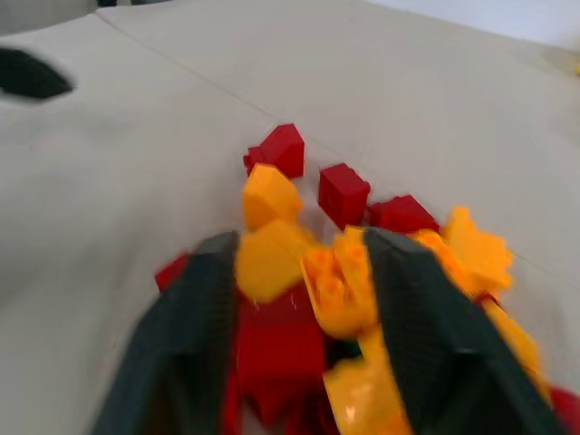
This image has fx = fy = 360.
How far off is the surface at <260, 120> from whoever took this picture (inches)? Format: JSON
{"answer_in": 12.8}
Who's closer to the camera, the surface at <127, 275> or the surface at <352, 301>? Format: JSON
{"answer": "surface at <352, 301>"}
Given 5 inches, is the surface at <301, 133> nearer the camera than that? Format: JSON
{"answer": false}
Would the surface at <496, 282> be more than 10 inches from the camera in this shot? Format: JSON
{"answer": false}
